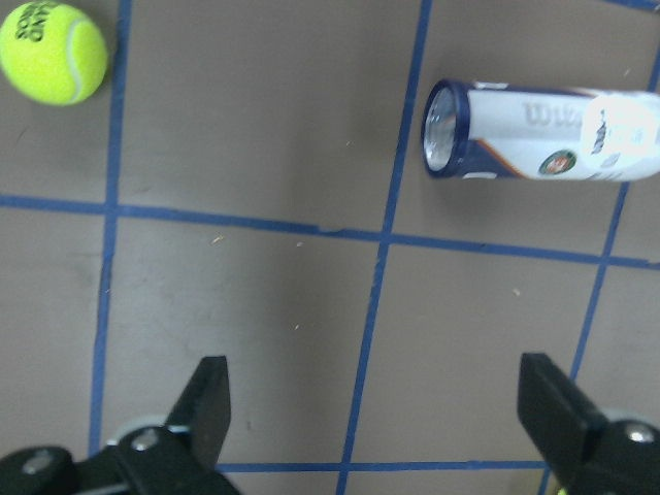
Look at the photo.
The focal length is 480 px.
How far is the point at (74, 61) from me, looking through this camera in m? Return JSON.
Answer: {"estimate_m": 0.322}
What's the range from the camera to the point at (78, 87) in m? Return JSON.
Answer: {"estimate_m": 0.333}
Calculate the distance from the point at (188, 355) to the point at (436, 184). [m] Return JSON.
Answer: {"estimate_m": 0.275}
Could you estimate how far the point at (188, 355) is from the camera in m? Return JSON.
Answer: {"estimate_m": 0.436}
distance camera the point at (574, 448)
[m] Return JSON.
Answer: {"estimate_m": 0.109}
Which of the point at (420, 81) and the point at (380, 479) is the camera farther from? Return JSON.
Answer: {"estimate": "point at (380, 479)"}
